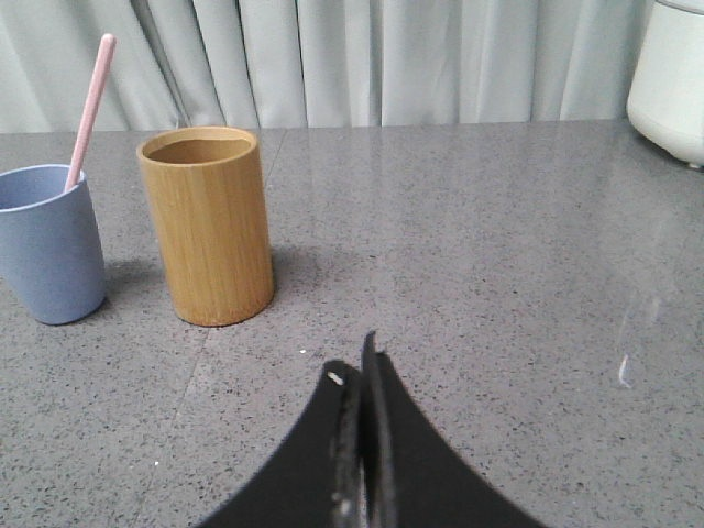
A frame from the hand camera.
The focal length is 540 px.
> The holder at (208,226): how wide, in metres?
0.079 metres
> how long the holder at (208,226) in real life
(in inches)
5.9 inches
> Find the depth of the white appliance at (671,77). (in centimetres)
60.7 centimetres
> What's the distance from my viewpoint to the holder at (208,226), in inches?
14.4 inches
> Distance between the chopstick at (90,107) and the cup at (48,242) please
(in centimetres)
9.7 centimetres
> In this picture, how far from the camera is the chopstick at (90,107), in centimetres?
35.9 centimetres
